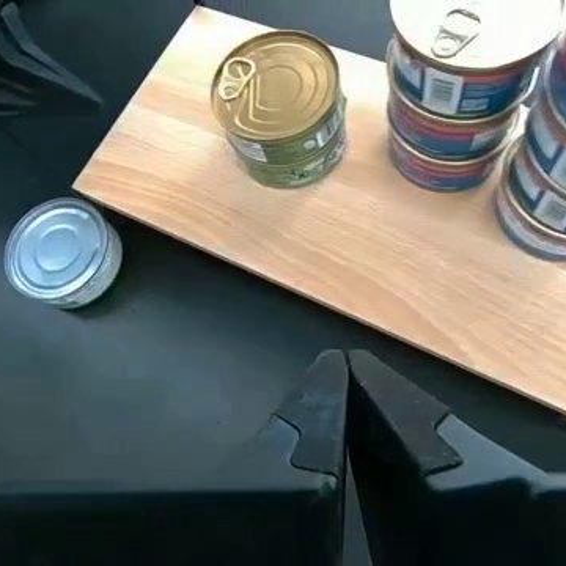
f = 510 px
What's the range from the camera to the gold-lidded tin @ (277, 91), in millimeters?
About 319 mm

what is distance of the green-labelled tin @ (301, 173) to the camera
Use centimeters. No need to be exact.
About 35 cm

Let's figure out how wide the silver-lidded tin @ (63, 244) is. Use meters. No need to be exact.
About 0.08 m

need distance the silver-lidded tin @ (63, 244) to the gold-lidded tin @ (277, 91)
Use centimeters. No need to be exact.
About 21 cm

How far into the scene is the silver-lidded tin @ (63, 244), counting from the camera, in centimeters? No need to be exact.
About 39 cm

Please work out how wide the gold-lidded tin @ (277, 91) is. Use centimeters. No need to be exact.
About 8 cm

